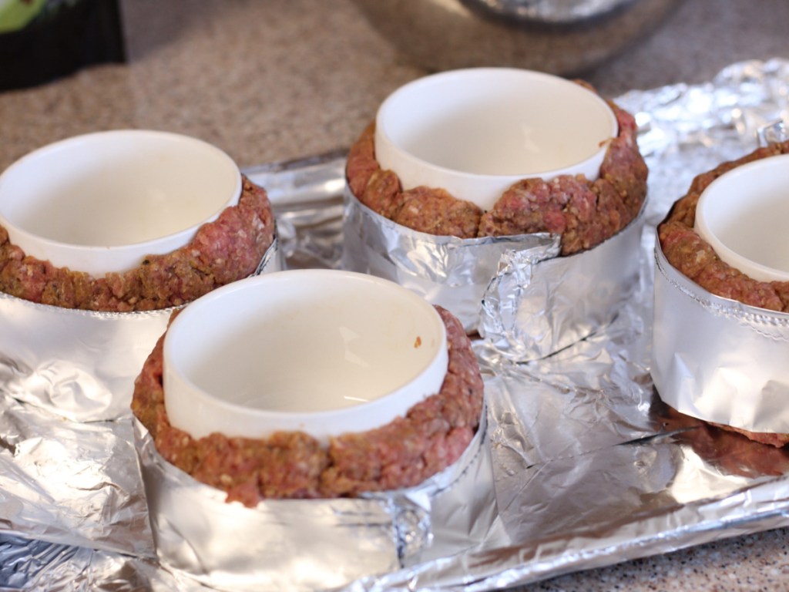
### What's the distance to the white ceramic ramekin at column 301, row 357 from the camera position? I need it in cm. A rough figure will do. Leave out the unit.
53

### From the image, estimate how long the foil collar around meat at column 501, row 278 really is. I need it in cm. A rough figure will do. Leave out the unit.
11

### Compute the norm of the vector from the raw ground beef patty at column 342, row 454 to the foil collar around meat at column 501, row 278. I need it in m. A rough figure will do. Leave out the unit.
0.13

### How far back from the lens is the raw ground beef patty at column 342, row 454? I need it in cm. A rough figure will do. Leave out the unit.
45

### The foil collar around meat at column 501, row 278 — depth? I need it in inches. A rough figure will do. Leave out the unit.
22

